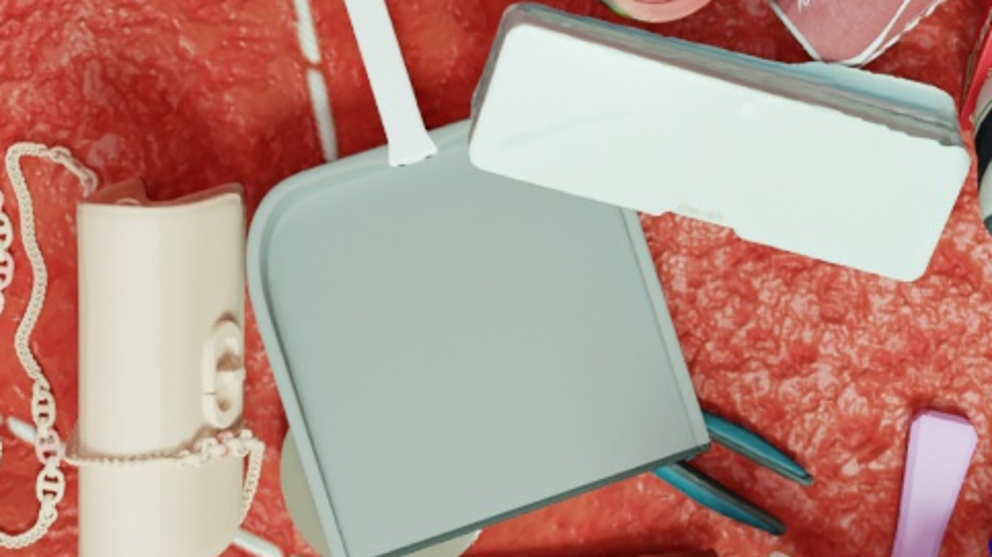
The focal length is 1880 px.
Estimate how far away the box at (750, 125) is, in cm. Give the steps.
Edge pixels: (484, 71), (959, 195)
Actual size ≈ 19.8 cm
Size in pixels = √((959 − 484)² + (195 − 71)²) = 491 px
Depth = focal length × actual size / size in pixels = 1880 × 19.8 / 491 = 75.8 cm
